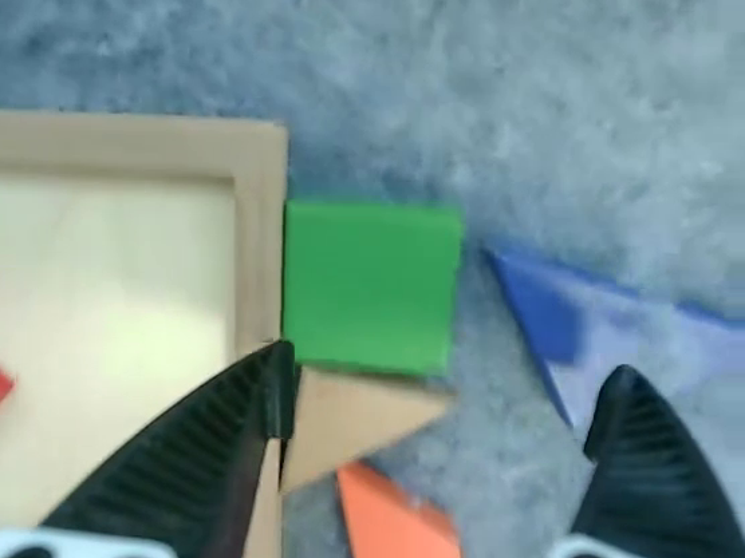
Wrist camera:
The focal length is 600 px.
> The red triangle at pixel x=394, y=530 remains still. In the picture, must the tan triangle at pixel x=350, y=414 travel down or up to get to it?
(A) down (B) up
(A) down
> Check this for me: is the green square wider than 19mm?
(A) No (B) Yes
(B) Yes
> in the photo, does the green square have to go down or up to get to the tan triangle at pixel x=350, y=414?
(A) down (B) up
(A) down
